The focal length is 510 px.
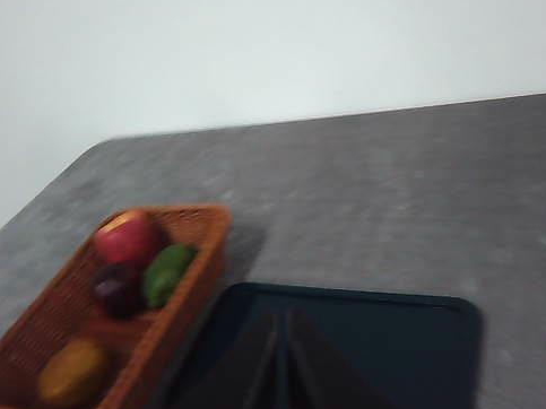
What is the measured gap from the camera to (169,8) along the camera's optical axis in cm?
80.9

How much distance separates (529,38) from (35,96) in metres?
0.91

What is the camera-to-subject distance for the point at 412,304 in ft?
1.54

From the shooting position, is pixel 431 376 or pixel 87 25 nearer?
pixel 431 376

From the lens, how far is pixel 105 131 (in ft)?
3.43

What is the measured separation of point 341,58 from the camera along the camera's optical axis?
75.6 centimetres

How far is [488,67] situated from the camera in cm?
68.4

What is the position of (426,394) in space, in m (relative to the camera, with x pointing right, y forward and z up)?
(0.120, 0.399, -0.149)

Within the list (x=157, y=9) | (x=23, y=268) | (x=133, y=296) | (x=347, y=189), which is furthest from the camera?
(x=157, y=9)

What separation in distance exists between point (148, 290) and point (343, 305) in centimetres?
20.5

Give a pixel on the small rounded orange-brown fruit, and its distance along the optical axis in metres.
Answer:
(74, 373), 0.480 metres

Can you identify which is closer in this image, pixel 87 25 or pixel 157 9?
pixel 157 9

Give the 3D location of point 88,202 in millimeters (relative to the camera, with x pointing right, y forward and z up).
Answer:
(-308, 858, 3)

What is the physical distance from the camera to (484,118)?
67.4cm

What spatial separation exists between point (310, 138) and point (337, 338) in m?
0.39

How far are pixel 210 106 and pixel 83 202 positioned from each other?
0.27 meters

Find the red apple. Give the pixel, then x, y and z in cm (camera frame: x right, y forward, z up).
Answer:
(129, 237), at (-16.7, 59.5, -3.9)

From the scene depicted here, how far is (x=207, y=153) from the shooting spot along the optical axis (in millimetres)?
856

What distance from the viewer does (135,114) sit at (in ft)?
3.24
